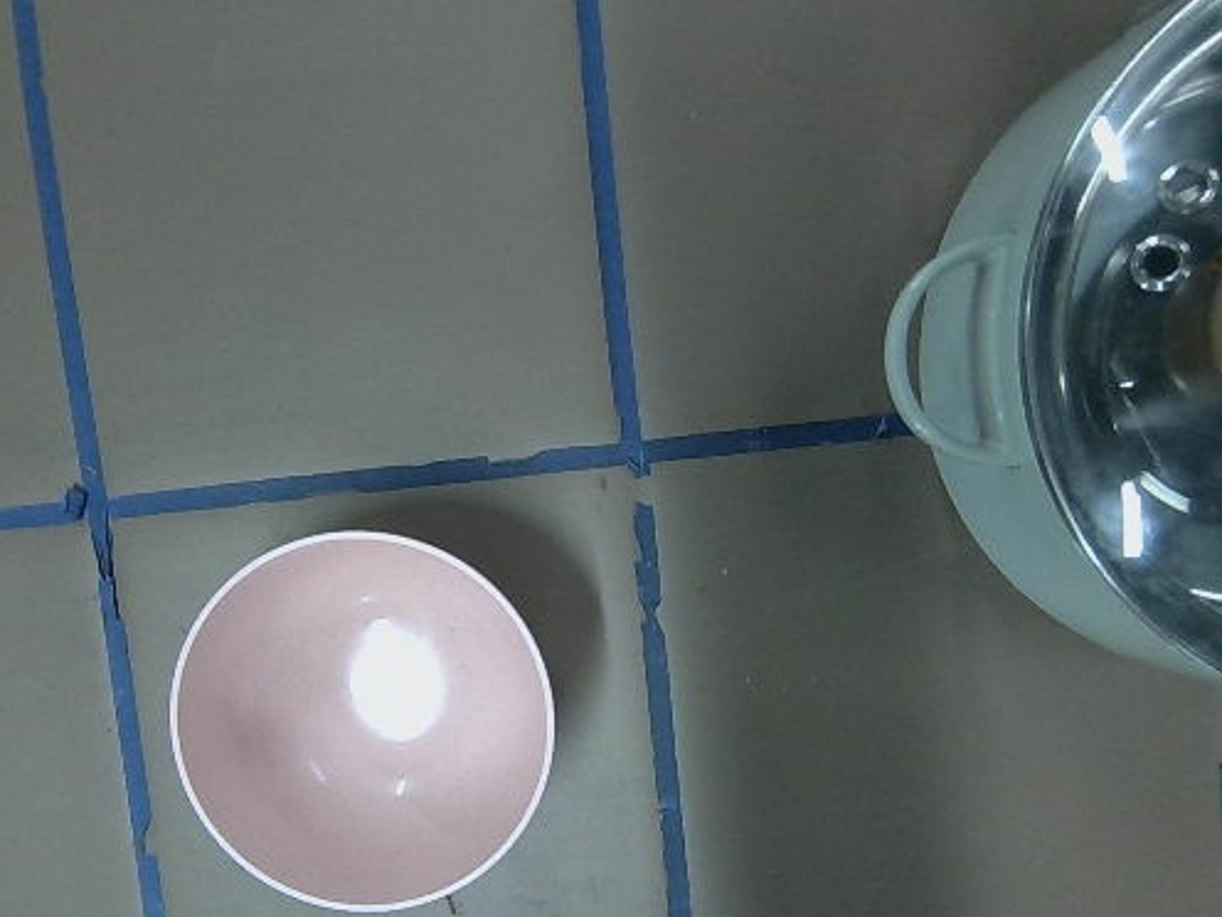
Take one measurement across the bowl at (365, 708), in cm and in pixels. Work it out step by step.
Physical size ≈ 14.9 cm
Edges: (226, 584), (499, 858)
Size in the image = sqrt((499 - 226)^2 + (858 - 584)^2) = 387 px
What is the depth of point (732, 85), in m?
0.468
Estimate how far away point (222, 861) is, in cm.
52.0
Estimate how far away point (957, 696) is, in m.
0.488
